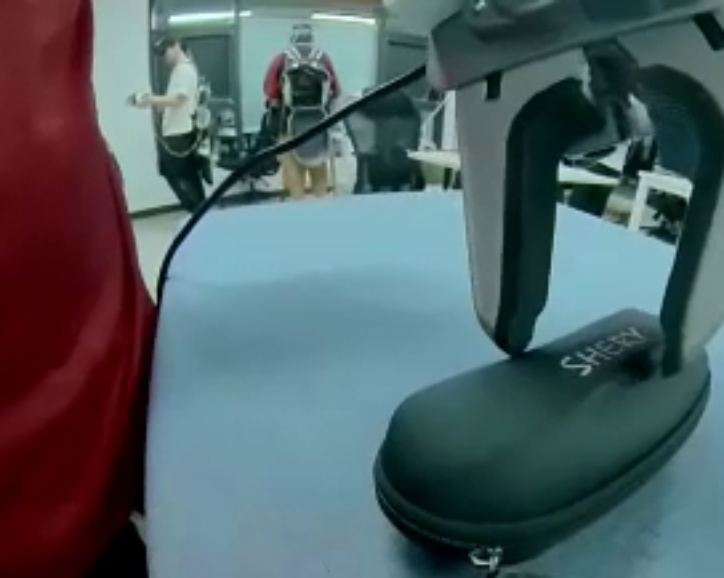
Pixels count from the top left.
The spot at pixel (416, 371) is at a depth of 23 cm.
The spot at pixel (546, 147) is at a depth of 14 cm.
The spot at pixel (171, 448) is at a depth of 19 cm.
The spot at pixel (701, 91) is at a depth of 9 cm.
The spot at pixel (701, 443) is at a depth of 15 cm.
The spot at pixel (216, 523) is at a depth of 15 cm.
